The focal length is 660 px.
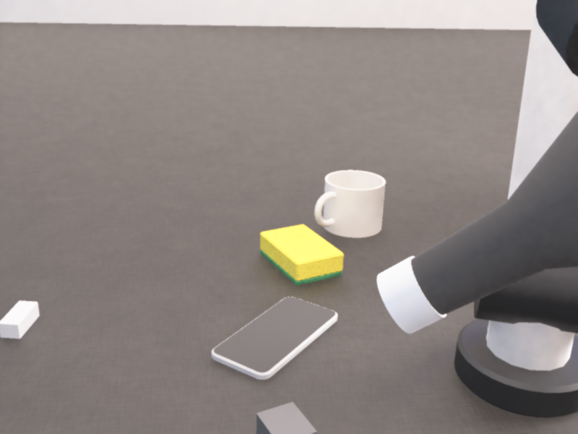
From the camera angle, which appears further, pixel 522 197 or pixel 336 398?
pixel 336 398

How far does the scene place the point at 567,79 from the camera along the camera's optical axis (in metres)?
0.559

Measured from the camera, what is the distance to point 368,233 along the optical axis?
0.984 meters

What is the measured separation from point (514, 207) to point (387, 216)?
2.630ft

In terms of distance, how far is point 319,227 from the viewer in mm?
1014

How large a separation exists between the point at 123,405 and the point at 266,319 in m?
0.194

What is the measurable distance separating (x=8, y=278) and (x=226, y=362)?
34.4 centimetres

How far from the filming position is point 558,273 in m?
0.574

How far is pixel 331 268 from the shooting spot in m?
0.854

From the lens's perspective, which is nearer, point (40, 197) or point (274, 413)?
point (274, 413)

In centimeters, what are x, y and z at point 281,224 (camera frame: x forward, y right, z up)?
(102.0, -1.2, -1.2)

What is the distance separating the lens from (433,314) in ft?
0.921

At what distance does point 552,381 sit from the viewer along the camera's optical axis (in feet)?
1.984

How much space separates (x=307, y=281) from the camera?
0.842m

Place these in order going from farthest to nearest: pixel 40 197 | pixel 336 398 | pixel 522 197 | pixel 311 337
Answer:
pixel 40 197 > pixel 311 337 > pixel 336 398 > pixel 522 197

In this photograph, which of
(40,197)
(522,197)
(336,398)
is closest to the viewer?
(522,197)

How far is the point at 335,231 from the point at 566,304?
0.450 metres

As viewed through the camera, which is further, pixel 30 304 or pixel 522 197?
pixel 30 304

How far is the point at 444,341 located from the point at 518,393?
131mm

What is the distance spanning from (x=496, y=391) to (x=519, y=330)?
0.061 m

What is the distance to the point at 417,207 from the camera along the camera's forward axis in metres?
1.105

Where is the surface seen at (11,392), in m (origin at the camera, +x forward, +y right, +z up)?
(0.625, -0.263, -0.167)

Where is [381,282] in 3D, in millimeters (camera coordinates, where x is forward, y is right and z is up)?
(290, 41, -29)
